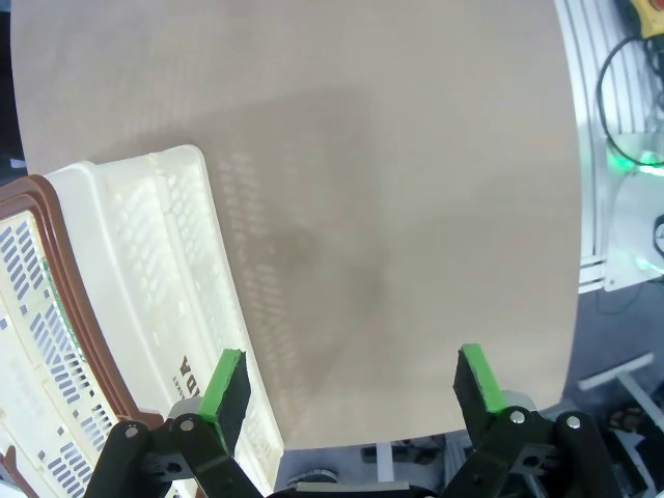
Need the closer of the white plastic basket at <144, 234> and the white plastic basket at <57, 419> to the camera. white plastic basket at <144, 234>
